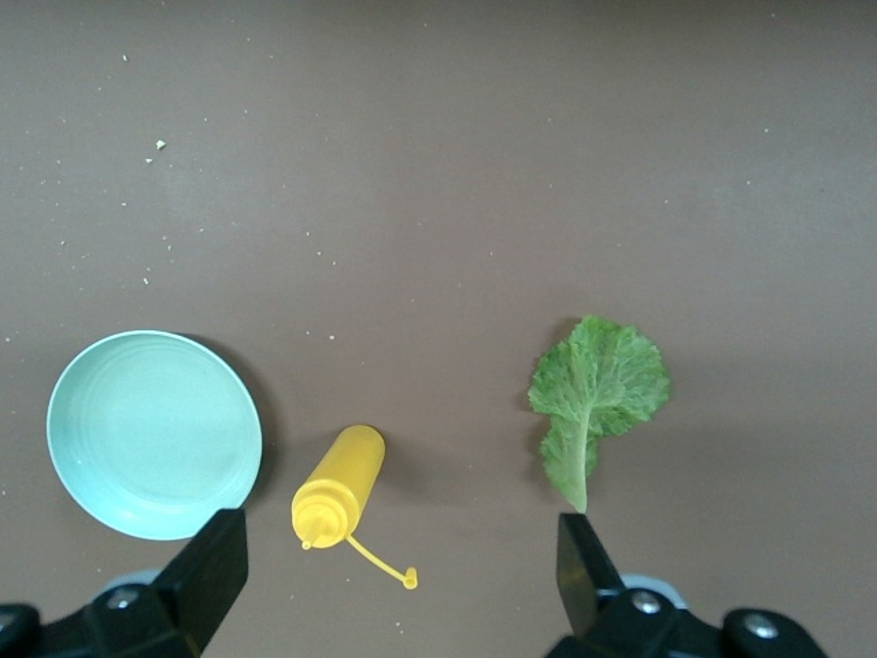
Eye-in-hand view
Query: Tell me how far the end effector's fingertips are from the yellow squeeze bottle. A rough figure will do.
Result: 21cm
Query: Would the mint-green plate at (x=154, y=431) remain out ahead of the end effector after it moves 25cm forward? True or false?
Result: true
Query: is the gripper right of the mint-green plate
True or false?
Result: true
Query: In which lateral direction, left or right, does the green lettuce leaf sit relative to the gripper?
Result: right
